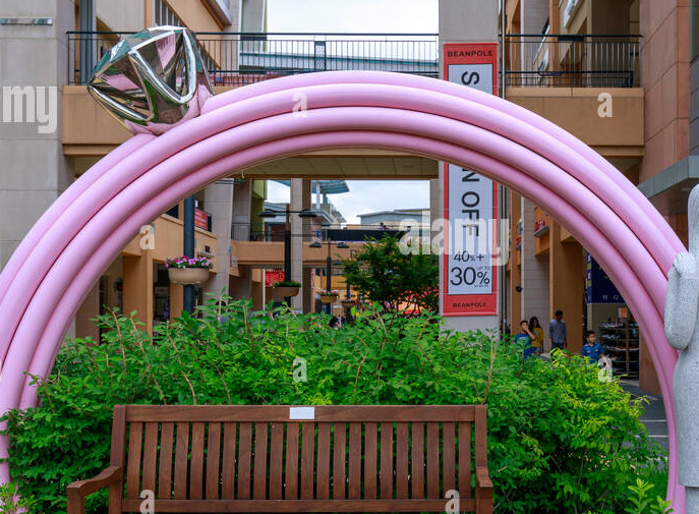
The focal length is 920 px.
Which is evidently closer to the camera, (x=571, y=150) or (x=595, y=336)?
(x=571, y=150)

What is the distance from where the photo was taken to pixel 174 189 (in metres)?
5.82

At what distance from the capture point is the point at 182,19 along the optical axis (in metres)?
35.9

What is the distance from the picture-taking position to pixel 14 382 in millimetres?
5475

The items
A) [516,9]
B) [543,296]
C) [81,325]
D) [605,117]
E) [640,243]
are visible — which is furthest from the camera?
[516,9]

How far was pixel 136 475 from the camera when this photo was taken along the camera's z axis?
4.99 meters

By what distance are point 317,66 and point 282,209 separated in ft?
163

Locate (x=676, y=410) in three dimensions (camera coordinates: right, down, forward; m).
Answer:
(1.72, 0.81, 4.66)

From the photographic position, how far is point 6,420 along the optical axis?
5.39 meters

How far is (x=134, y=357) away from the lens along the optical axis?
19.0 ft

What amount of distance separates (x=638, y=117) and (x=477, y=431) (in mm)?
13815

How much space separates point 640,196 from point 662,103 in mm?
11309

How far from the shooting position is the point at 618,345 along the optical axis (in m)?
21.0

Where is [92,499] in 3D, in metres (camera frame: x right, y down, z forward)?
(-1.41, 1.35, 5.23)

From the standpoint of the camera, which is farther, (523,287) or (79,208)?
(523,287)

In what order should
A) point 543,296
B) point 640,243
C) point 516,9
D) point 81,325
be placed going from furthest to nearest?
point 516,9 → point 543,296 → point 81,325 → point 640,243

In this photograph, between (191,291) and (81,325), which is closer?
(81,325)

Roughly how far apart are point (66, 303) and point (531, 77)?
29441 mm

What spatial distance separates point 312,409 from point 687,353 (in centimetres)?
199

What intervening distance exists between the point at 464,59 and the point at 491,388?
29.2ft

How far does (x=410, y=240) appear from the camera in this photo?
2715 cm

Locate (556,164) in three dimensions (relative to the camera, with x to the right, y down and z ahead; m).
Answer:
(1.28, -0.57, 5.59)

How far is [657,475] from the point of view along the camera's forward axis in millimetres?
6460
